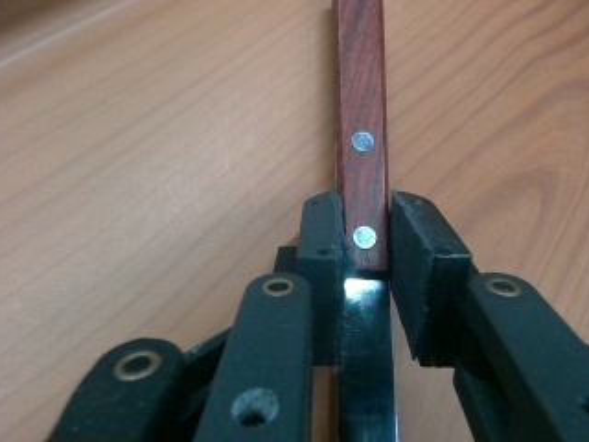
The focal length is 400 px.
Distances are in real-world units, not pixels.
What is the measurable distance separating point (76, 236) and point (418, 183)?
0.098 meters

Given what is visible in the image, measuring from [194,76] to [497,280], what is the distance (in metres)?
0.097

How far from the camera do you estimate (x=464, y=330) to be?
7.2 centimetres

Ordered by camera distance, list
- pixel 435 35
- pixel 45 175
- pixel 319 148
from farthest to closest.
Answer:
1. pixel 435 35
2. pixel 319 148
3. pixel 45 175

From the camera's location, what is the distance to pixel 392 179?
0.412 feet

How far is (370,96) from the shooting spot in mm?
102

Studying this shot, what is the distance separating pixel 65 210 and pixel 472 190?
0.395 feet

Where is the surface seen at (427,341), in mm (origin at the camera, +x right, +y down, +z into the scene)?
(26, 24, 77)

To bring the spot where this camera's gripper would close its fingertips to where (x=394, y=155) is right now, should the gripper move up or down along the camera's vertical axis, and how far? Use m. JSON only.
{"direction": "up", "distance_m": 0.023}

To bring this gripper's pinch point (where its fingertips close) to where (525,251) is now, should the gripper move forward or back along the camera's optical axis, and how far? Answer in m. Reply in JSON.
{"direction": "forward", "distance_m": 0.021}

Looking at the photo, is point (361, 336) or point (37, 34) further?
point (37, 34)

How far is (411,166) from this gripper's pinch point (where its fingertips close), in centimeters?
3.4

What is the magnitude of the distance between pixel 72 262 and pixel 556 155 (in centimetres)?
16.7

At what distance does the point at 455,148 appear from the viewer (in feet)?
0.447

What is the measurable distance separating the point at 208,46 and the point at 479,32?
0.110 meters

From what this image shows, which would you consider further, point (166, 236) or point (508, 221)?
point (508, 221)

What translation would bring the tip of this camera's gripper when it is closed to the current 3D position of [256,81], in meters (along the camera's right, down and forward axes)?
(-0.029, -0.044, 0.012)

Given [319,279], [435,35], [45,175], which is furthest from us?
[435,35]

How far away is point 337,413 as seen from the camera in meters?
0.084

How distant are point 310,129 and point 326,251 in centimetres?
5.9

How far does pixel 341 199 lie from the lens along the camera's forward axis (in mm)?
96

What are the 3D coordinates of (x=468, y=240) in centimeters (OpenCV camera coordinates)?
(5.7, 0.6, 12.7)

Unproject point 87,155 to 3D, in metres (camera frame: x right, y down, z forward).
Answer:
(-0.051, -0.016, 0.103)

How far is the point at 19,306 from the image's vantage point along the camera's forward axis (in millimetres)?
91

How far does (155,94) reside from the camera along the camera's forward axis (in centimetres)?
11.3

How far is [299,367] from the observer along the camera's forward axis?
54mm

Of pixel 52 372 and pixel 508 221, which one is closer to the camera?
pixel 52 372
